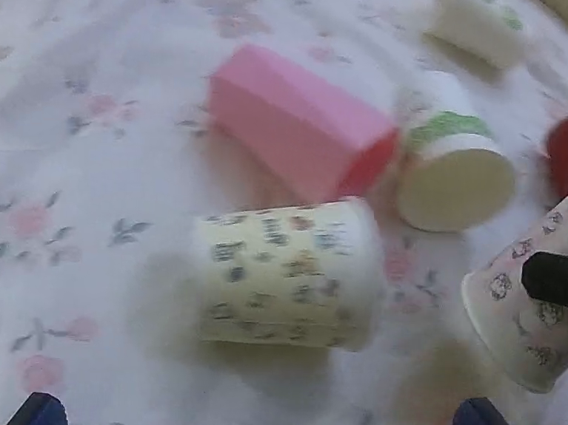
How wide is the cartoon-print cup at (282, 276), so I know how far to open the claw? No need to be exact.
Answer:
7 cm
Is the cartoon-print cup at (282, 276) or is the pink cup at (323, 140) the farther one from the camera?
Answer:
the pink cup
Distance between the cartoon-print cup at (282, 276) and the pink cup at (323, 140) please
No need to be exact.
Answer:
7 cm
